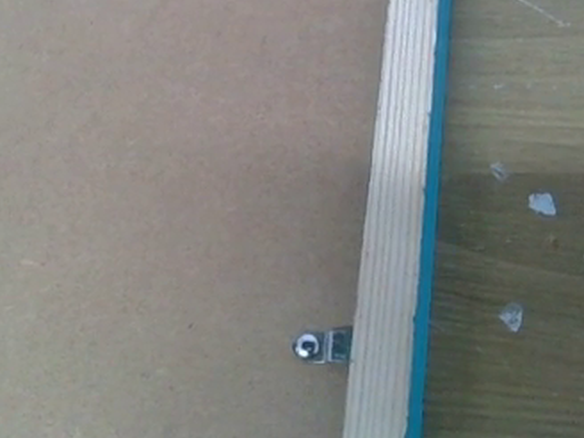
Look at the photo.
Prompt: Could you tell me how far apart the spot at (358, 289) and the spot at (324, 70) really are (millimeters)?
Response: 73 mm

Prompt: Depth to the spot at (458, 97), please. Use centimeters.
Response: 19.9 cm

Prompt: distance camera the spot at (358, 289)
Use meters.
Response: 0.184 m

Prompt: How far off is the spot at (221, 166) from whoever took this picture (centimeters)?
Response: 21.7 cm

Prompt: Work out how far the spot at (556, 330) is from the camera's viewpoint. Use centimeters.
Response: 17.4 cm

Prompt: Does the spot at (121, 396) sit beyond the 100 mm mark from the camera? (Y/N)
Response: Y

